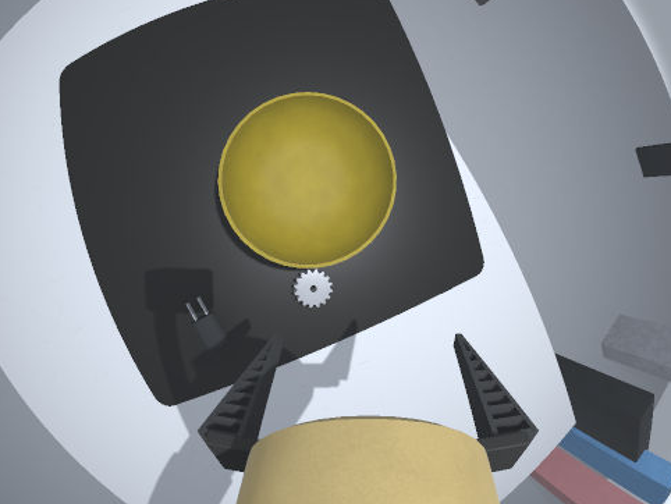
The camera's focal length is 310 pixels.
The spot at pixel x=539, y=396 closer than the gear located at x=316, y=291? no
Which lies at the greater depth: the bowl located at x=306, y=180 or the spot at pixel x=536, y=95? spot at pixel x=536, y=95
how far is it the bowl located at x=306, y=180 to the spot at pixel x=602, y=223
Report lengths in m. Digits only. 2.072
how far away is the plug located at x=209, y=329 from the camera in this shot
Report lengths in m. Digits only. 0.262
Could you check if the spot at pixel x=208, y=266 is closer to the camera than 0.4m? yes
